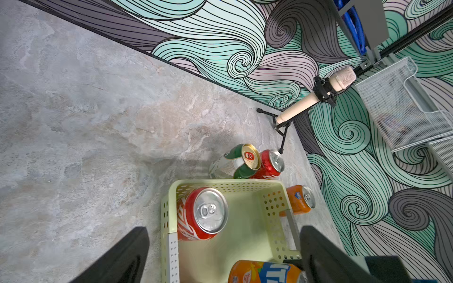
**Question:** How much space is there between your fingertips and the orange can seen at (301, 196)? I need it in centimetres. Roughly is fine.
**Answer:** I estimate 35cm.

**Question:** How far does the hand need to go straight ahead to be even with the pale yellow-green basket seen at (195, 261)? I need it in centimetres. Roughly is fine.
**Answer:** Still 10cm.

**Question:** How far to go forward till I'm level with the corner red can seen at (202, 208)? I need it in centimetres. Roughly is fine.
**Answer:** 9cm forward.

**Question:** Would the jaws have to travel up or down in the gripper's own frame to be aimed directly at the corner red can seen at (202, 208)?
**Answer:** It's down in the gripper's frame.

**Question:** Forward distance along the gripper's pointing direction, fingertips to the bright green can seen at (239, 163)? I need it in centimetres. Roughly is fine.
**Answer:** Close to 19cm.

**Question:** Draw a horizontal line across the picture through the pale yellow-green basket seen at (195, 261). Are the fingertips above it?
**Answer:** Yes.

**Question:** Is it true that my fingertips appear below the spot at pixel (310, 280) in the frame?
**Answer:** No.

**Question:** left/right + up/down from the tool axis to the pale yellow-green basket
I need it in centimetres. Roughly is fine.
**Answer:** Roughly 5cm to the left and 21cm down.

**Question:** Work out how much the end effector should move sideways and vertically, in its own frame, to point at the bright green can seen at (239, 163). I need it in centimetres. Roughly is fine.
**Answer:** Shift 3cm to the right and 8cm down.

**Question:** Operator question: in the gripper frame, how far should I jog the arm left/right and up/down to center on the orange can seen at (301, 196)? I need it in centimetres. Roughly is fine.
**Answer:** It's 19cm to the right and 19cm down in the gripper's frame.

